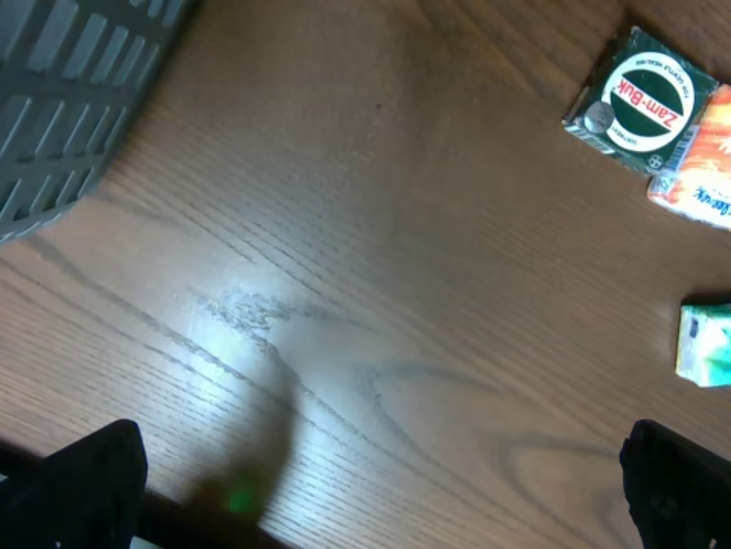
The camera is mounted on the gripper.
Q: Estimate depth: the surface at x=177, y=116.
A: Maybe 0.306 m.
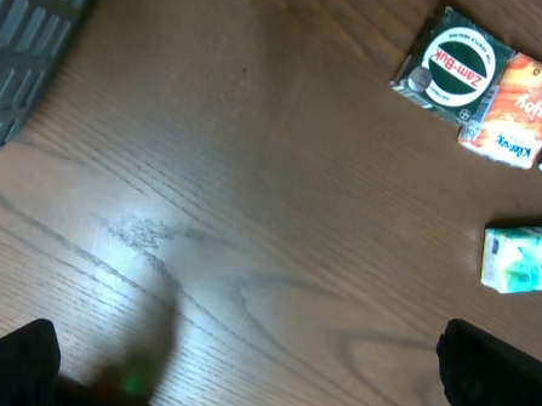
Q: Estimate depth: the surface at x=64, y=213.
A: Maybe 0.315 m.
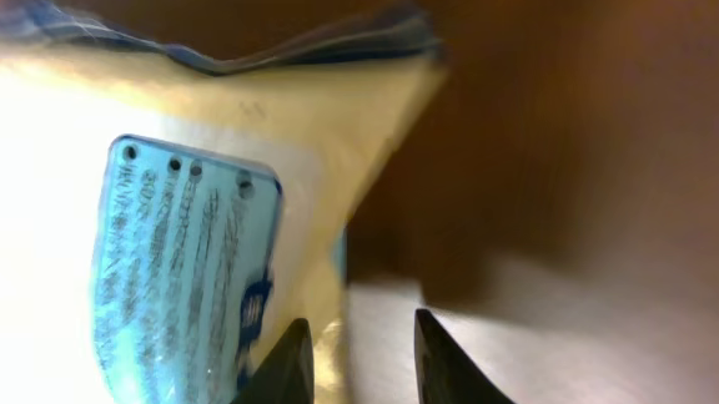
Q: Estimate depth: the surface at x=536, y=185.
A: Maybe 0.097 m.
